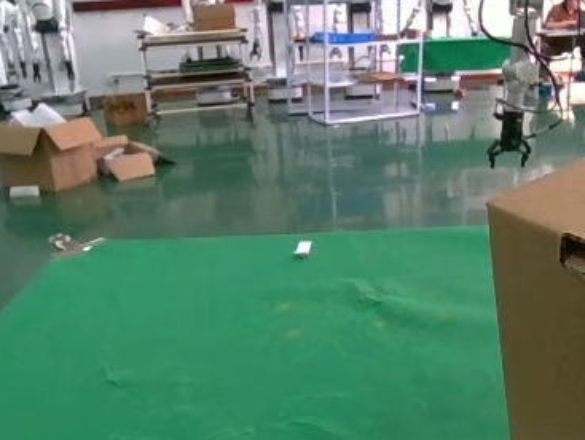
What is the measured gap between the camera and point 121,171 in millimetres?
4056

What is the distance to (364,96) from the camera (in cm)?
562.5

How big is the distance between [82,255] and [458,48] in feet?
15.75

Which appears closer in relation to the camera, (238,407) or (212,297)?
(238,407)

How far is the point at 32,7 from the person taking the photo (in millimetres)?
5130

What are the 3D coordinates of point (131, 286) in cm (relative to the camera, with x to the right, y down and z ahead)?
(-20.7, 8.6, 81.9)

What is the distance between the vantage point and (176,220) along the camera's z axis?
345.2 centimetres

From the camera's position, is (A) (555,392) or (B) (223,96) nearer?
(A) (555,392)

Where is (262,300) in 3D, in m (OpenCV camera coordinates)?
(-0.036, 0.097, 0.758)

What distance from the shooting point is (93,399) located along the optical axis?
1.924 ft

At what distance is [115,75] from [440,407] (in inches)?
221.76

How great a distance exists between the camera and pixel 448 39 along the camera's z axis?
17.073 ft

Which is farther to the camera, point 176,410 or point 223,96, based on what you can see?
point 223,96

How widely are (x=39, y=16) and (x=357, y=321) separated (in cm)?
518.4

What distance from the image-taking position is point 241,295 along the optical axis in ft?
2.55

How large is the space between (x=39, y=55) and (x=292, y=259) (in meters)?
5.12

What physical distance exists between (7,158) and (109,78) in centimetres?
203.4

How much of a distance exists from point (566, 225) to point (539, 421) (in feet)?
0.30

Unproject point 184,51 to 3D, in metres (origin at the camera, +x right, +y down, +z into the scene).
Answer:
(-0.908, -1.418, 5.364)

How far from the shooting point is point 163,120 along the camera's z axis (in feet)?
18.57

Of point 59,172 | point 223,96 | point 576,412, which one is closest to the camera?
point 576,412

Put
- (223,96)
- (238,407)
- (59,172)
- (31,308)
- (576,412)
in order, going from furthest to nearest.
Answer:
(223,96)
(59,172)
(31,308)
(238,407)
(576,412)

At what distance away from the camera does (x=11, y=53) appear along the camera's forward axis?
17.169 feet
